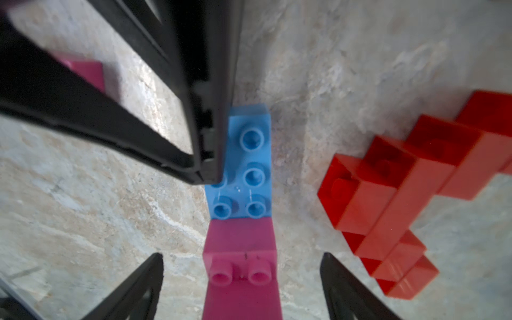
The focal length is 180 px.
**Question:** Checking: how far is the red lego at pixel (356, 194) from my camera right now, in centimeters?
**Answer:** Approximately 9.1 cm.

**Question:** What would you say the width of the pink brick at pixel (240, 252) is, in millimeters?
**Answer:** Approximately 32 mm.

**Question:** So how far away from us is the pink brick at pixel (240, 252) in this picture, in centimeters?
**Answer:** Approximately 7.7 cm.

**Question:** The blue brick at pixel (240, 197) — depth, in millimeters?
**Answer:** Approximately 86 mm.

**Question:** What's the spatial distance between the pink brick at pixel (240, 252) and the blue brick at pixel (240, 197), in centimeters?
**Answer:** Approximately 2.2 cm.

